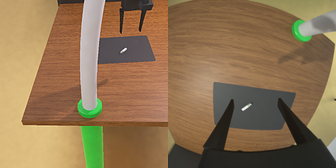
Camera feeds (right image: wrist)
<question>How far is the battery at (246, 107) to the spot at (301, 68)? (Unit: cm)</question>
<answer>It's about 26.4 centimetres.</answer>
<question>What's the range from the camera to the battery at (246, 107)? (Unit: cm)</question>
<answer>I'd estimate 32.9 centimetres.</answer>
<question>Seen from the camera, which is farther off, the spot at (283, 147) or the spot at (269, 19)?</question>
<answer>The spot at (283, 147), it's more distant.</answer>
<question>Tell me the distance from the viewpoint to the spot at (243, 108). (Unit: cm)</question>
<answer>Approximately 33.2 centimetres.</answer>
